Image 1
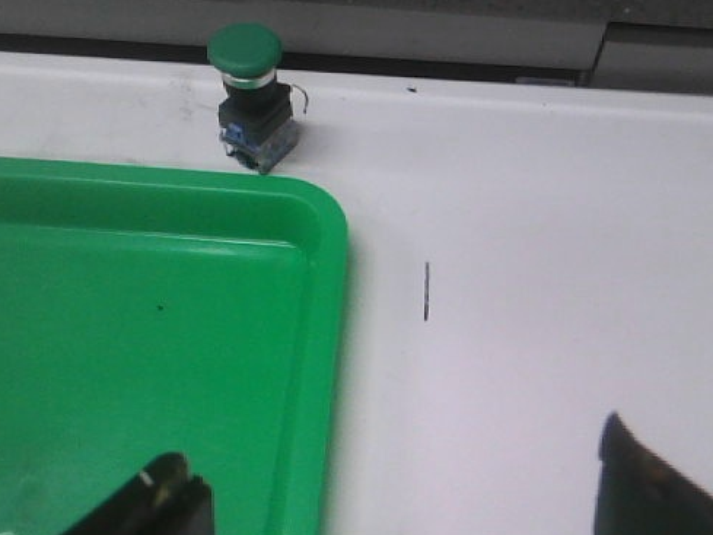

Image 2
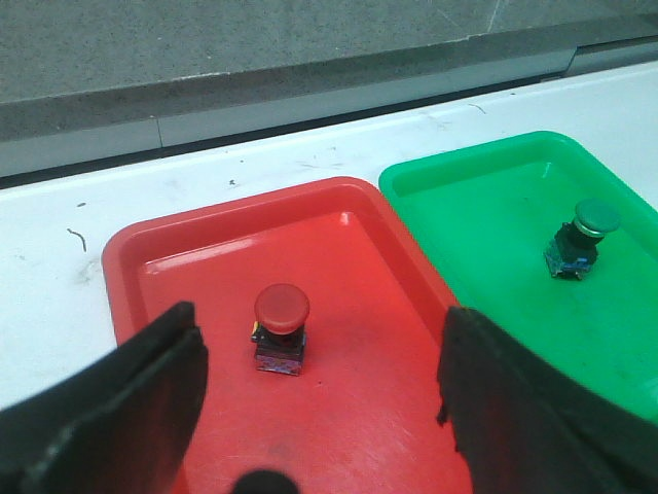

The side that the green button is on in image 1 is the left.
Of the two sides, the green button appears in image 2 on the right.
